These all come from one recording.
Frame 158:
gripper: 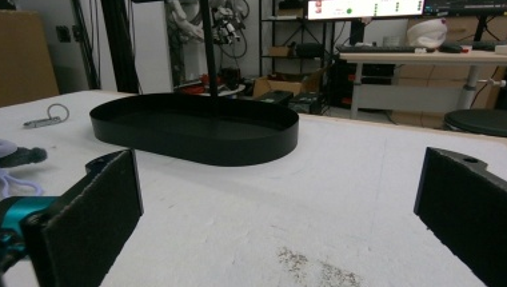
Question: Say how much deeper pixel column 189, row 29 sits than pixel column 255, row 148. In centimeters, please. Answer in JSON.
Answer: {"estimate_cm": 247}

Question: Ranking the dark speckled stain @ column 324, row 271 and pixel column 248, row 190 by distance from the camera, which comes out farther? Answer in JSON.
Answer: {"estimate": "pixel column 248, row 190"}

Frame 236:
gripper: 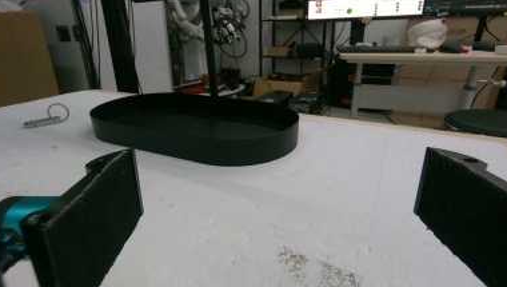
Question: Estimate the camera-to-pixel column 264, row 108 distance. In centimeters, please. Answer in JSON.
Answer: {"estimate_cm": 42}

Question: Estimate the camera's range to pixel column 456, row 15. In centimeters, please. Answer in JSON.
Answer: {"estimate_cm": 149}

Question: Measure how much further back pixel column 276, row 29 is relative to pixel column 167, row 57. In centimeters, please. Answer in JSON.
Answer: {"estimate_cm": 72}

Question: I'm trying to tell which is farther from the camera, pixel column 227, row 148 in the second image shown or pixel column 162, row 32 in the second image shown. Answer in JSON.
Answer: {"estimate": "pixel column 162, row 32 in the second image shown"}

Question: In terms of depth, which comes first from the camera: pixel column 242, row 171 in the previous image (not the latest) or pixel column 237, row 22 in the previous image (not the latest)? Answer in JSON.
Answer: {"estimate": "pixel column 242, row 171 in the previous image (not the latest)"}

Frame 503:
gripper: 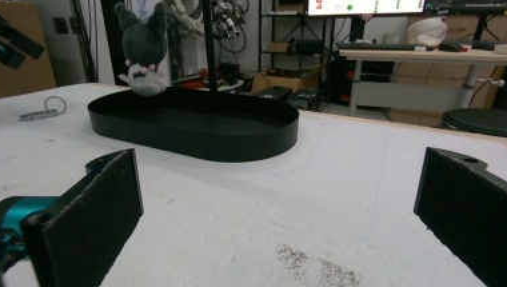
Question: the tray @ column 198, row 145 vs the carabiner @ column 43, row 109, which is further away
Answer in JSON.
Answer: {"estimate": "carabiner"}

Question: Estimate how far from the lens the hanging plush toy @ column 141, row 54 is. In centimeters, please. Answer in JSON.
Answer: {"estimate_cm": 41}

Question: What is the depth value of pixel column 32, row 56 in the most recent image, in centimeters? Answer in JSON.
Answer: {"estimate_cm": 45}

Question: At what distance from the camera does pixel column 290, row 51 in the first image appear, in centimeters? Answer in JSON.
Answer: {"estimate_cm": 310}

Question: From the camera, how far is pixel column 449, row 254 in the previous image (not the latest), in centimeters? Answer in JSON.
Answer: {"estimate_cm": 18}

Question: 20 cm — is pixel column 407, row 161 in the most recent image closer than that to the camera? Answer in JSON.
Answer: {"estimate": false}

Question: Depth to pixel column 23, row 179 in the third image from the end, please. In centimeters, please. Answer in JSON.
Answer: {"estimate_cm": 28}

